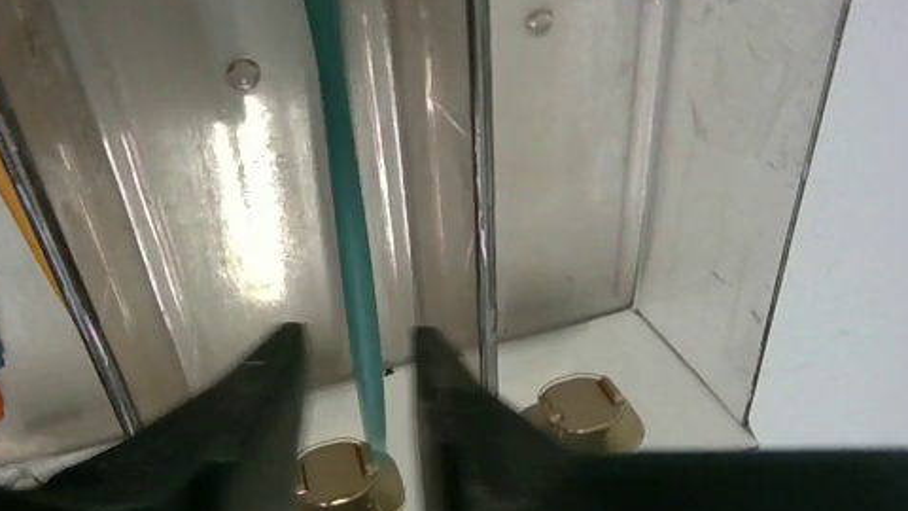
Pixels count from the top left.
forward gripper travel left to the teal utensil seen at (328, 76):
63 mm
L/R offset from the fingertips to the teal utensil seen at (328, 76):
8 mm to the left
